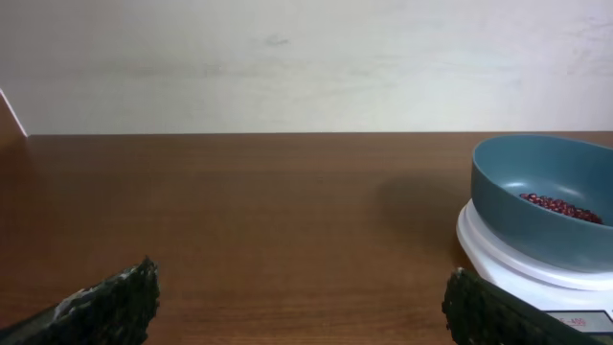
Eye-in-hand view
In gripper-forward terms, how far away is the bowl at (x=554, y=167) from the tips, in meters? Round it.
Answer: Close to 0.25 m.
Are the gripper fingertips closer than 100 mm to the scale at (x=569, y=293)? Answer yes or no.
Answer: no
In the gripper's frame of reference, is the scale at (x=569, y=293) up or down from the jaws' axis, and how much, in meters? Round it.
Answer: You'd move 0.14 m down.
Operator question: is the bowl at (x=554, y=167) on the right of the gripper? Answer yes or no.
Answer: yes
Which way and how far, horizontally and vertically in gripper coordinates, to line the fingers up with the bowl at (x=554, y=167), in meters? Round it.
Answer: It's 0.28 m right and 0.08 m down in the gripper's frame.
